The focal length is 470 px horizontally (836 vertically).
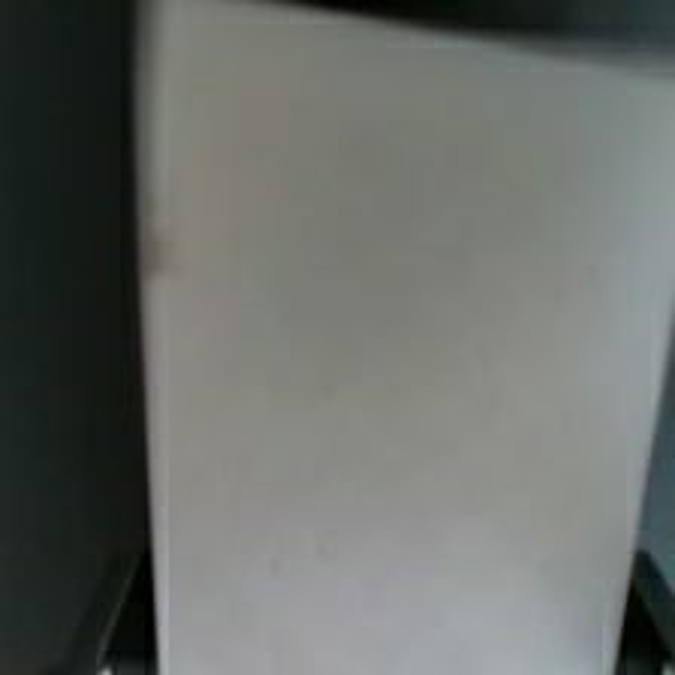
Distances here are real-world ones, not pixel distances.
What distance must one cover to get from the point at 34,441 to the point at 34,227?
0.075 feet

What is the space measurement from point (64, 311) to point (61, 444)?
0.015m

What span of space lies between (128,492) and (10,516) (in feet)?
0.075

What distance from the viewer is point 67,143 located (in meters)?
0.079

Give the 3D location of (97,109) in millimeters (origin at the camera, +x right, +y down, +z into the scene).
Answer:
(-40, -20, 78)

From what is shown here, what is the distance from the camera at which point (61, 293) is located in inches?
3.27

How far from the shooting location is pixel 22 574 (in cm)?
9.3

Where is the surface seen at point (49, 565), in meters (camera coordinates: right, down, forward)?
(-0.057, 0.025, 0.092)

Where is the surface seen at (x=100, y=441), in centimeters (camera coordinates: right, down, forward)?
(-4.4, 1.1, 8.8)

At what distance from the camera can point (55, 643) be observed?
0.096m

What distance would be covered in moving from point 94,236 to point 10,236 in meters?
0.014

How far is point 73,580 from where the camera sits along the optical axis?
0.306 ft

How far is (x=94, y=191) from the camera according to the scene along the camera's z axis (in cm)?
8.0

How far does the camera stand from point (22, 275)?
82 mm

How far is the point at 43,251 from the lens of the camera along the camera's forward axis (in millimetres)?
82

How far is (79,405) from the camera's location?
0.285 feet
